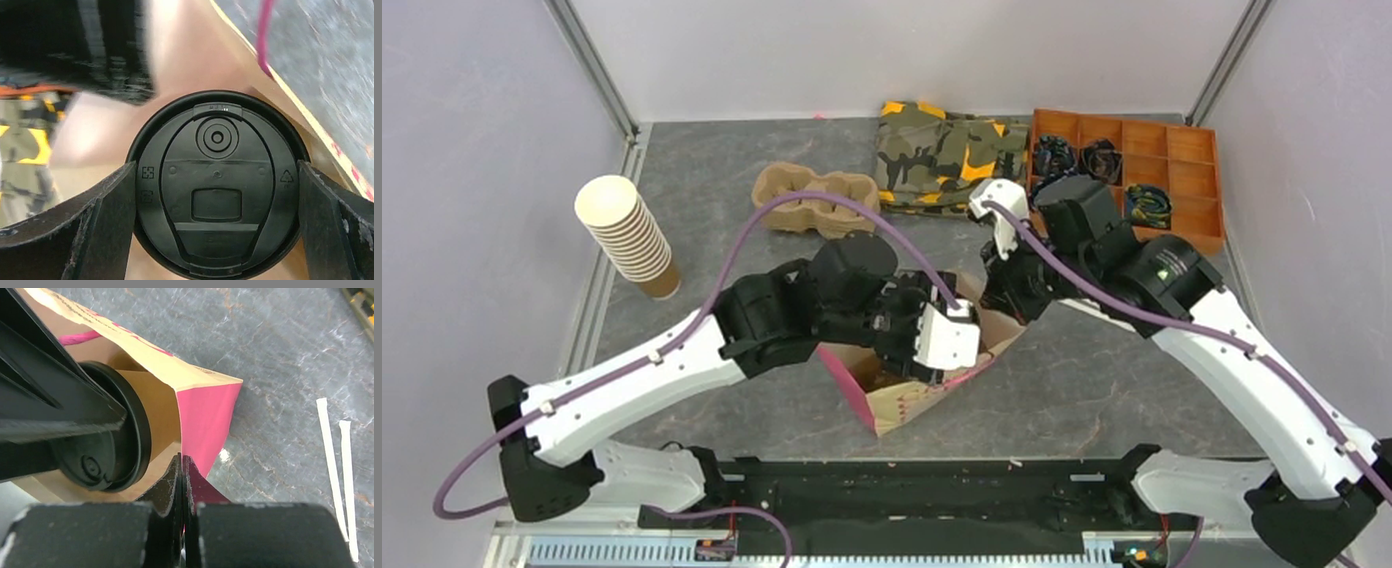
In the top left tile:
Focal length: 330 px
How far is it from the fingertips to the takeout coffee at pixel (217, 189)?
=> 1.1cm
